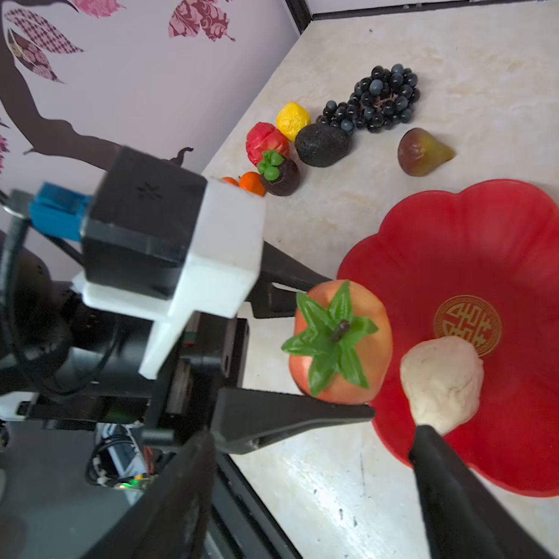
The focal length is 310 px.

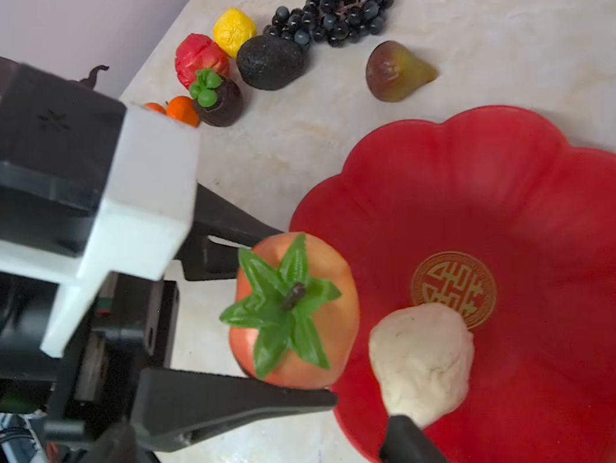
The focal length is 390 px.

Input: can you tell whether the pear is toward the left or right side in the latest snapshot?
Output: right
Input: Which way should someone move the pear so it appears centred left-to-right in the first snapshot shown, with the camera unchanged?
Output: left
